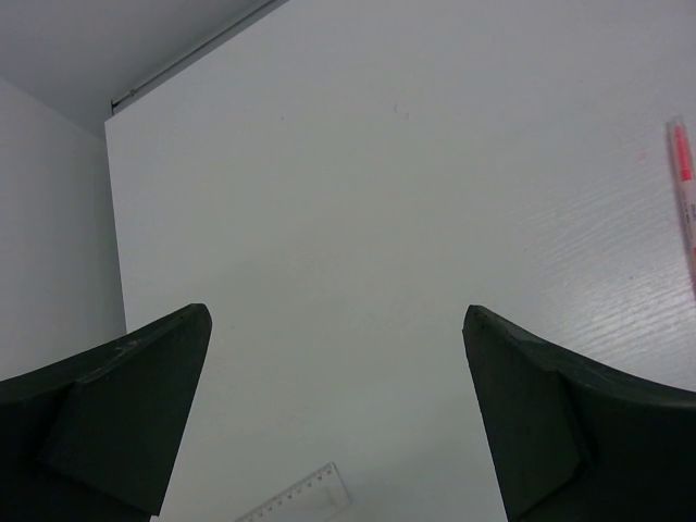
The z-distance from the camera to pixel (314, 101) is 439 mm.
The distance separating pixel (44, 381) and pixel (499, 295) is roughly 293 mm.
From the viewpoint of this photo, pixel (116, 72) is 576 mm away.
The image puts pixel (181, 414) at a depth of 127 mm.
